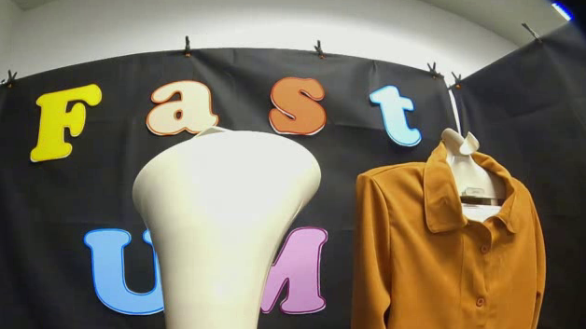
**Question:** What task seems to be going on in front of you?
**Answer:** You seem to be handling or arranging a garment on a hanger.

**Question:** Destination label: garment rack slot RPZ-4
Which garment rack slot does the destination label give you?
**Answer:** The label gives slot RPZ-4.

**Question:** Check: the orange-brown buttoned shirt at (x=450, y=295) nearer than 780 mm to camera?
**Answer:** Yes.

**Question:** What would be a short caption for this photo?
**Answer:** Clothing display with colorful letters

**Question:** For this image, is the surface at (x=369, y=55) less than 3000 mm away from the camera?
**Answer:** Yes.

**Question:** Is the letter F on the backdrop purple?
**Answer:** No, it's yellow.

